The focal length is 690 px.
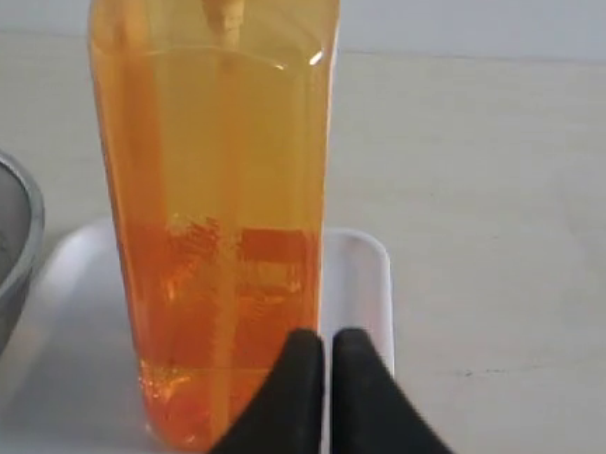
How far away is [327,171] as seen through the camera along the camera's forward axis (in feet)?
1.743

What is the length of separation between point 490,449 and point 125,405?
0.178 metres

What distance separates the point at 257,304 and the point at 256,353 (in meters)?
0.030

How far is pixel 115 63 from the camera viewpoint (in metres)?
0.206

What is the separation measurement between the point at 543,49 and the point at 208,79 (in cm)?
56.8

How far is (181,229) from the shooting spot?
243 mm

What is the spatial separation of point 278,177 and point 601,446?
21.6 centimetres

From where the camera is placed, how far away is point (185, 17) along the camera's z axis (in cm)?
20.1

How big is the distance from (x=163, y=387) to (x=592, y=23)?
22.20 inches

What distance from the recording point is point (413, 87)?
25.66 inches

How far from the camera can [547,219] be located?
476 mm

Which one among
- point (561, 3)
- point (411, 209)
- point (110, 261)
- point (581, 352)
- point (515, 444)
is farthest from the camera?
point (561, 3)

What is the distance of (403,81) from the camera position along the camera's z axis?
2.178 ft

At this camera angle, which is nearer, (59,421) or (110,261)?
(59,421)

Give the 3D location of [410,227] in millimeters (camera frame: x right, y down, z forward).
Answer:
(74, 0, 471)

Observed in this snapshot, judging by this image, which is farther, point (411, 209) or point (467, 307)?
point (411, 209)

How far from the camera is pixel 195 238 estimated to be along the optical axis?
245 millimetres

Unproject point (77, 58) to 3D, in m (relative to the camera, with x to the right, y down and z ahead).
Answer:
(-0.228, -0.172, 0.710)

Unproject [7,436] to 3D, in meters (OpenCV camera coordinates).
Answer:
(-0.138, 0.098, 0.342)

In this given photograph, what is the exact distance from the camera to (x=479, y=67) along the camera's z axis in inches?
27.04

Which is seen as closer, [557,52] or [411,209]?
[411,209]

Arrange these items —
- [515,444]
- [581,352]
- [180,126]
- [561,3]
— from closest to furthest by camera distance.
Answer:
1. [180,126]
2. [515,444]
3. [581,352]
4. [561,3]

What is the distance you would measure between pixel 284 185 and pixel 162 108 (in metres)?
0.047
